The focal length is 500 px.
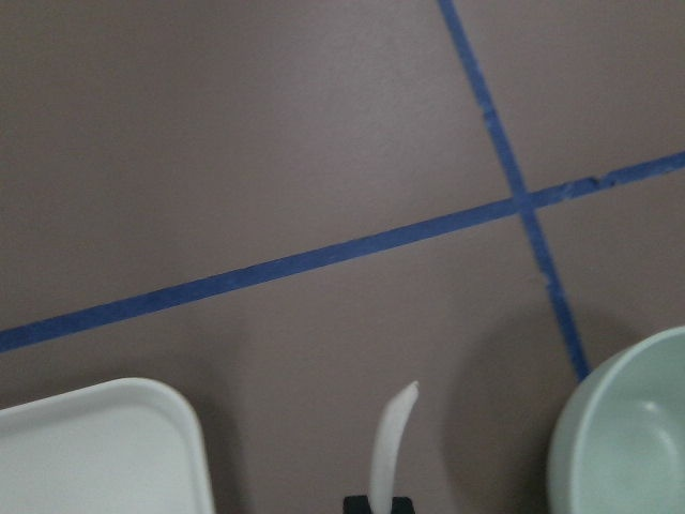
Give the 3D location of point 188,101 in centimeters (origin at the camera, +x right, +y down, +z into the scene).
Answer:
(-8.4, -8.6, 27.0)

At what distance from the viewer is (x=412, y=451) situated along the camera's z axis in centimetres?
24.2

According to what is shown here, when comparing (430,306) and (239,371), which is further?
(430,306)

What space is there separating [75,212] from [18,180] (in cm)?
3.3

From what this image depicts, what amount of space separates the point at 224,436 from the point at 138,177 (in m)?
0.137

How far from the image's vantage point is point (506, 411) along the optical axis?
25.3cm

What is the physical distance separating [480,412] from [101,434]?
180 millimetres

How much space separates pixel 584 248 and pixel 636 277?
0.110 ft

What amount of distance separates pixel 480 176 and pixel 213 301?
16.1 cm

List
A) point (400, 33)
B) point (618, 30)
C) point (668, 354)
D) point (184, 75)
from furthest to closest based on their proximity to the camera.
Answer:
point (618, 30)
point (400, 33)
point (184, 75)
point (668, 354)

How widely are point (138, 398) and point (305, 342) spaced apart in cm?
8.0

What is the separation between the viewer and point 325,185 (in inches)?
10.58

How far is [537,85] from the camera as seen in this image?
30.2 centimetres

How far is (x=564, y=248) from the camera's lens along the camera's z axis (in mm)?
278

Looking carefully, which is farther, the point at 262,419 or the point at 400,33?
the point at 400,33

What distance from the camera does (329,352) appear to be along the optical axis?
24.8 centimetres

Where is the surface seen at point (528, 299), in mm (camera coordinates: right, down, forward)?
(100, 21, 269)

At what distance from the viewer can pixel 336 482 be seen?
23.4 cm

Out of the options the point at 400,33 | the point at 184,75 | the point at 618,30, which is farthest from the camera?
the point at 618,30

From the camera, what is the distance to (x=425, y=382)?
251 millimetres

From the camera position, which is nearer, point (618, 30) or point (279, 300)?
point (279, 300)

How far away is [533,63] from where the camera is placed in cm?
30.5

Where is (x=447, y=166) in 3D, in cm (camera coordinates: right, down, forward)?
(5.9, -5.3, 28.1)
